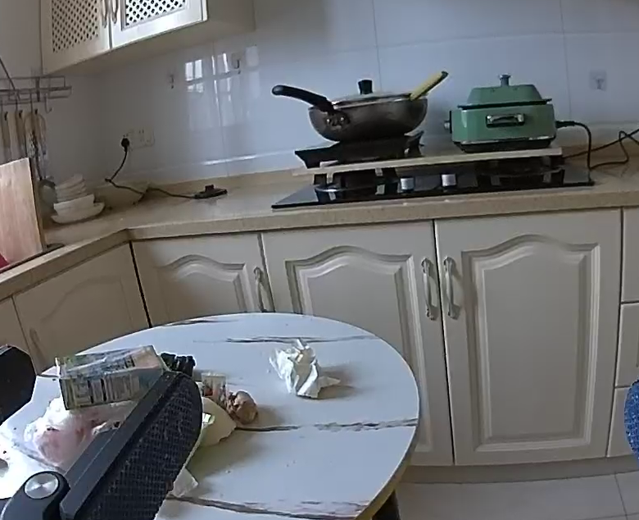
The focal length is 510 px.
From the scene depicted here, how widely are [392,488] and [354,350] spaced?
0.248m

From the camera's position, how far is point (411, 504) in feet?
3.870

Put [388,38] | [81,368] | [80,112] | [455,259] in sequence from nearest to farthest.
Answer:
[81,368] → [455,259] → [388,38] → [80,112]

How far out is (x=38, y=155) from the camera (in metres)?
1.508

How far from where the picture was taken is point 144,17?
128.7cm

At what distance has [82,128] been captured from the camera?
1.685 m

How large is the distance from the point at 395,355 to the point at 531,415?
27.04 inches

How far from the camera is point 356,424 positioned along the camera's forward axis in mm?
470

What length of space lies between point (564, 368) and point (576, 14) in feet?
3.164

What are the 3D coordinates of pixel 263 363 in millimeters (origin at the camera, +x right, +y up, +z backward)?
(-73, -129, -627)

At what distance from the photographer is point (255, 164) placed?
1.622 meters

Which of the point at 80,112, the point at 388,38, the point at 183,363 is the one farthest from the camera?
the point at 80,112

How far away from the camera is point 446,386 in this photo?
112.8 centimetres

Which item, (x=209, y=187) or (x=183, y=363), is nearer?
(x=183, y=363)

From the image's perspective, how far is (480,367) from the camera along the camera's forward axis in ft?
3.557

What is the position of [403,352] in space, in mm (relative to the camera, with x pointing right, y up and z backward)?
(188, -211, -1133)

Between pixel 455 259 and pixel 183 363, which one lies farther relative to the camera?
pixel 455 259

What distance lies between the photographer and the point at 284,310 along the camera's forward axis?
46.97 inches

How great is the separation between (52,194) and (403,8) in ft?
4.135

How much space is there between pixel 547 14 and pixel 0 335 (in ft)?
5.106

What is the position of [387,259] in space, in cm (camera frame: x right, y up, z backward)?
(14.6, 0.1, -107.5)

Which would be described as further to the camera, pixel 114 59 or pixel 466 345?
pixel 114 59

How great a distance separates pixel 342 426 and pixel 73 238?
1.032m
